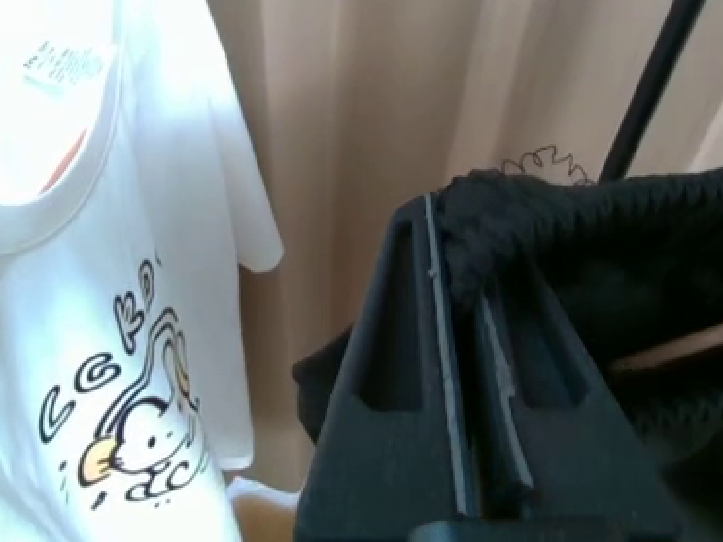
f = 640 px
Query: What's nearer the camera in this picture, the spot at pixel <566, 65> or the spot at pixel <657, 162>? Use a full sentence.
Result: Between the spot at pixel <566, 65> and the spot at pixel <657, 162>, the one more in the foreground is the spot at pixel <566, 65>.
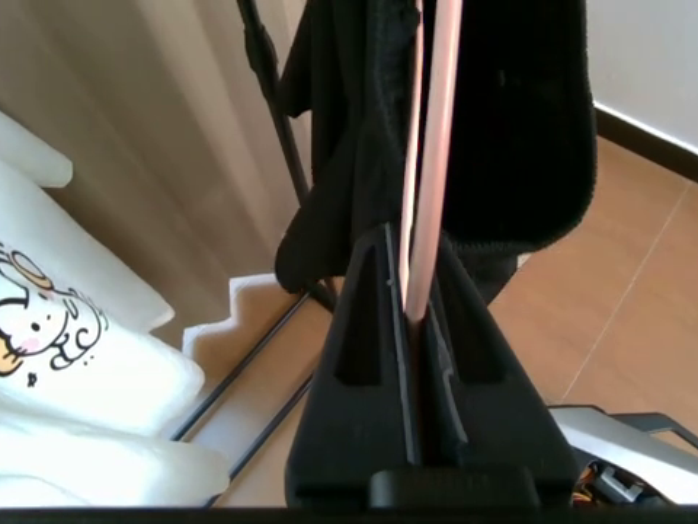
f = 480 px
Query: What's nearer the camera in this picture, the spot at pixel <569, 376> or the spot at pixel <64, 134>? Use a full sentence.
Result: Between the spot at pixel <569, 376> and the spot at pixel <64, 134>, the one more in the foreground is the spot at pixel <64, 134>.
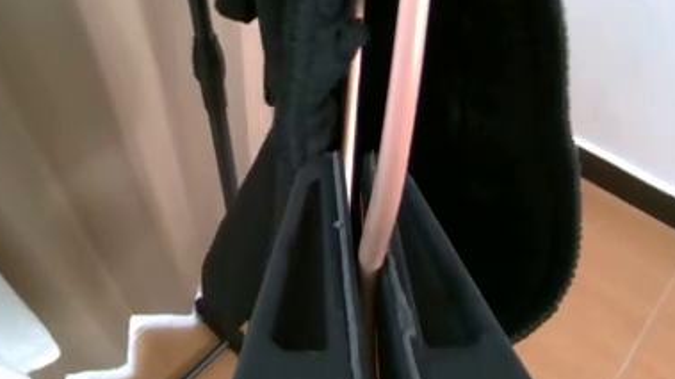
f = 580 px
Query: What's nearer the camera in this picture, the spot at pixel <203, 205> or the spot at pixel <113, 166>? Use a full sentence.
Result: Between the spot at pixel <203, 205> and the spot at pixel <113, 166>, the one more in the foreground is the spot at pixel <113, 166>.
